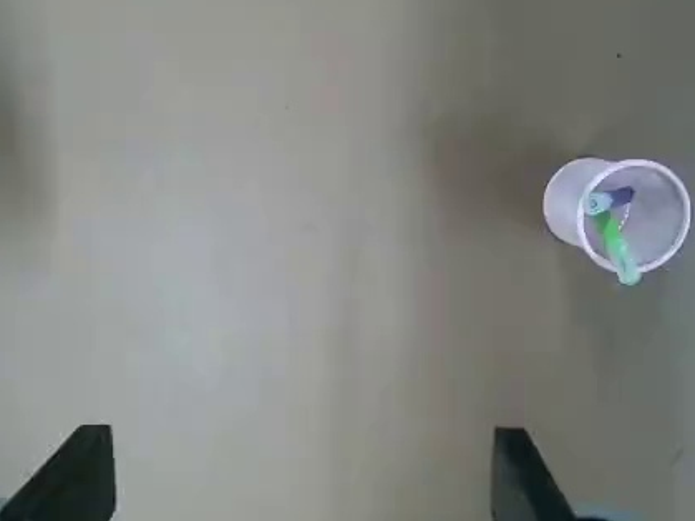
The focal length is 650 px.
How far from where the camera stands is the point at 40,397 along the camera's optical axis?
2.056 ft

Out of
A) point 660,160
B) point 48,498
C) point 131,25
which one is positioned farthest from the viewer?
point 660,160

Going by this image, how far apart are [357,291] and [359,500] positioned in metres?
0.217

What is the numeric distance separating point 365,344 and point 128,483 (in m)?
0.277

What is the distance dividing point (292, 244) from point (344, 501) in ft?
0.880

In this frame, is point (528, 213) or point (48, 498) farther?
point (528, 213)

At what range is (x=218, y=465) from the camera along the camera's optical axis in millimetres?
646

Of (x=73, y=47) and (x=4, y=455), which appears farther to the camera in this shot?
(x=4, y=455)

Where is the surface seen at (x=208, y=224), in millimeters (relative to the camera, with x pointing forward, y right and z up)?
(594, -129, 33)

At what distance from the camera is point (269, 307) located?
61.3 centimetres

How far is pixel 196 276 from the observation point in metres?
0.604

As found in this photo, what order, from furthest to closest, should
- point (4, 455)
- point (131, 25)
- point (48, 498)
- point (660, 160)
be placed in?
1. point (4, 455)
2. point (660, 160)
3. point (131, 25)
4. point (48, 498)

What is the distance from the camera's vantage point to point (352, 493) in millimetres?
657

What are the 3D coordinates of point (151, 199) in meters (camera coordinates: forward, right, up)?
(0.587, -0.180, 0.056)

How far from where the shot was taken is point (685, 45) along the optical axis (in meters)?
0.568

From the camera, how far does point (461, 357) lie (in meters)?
0.628

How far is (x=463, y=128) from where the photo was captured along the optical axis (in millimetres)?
580

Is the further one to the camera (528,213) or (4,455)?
(4,455)

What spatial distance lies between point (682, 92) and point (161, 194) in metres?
0.484

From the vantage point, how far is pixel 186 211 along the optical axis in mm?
590

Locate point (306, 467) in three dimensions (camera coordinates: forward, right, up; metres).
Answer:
(0.649, -0.041, -0.205)

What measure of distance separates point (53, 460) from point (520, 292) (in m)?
0.539

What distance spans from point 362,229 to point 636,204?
0.789ft
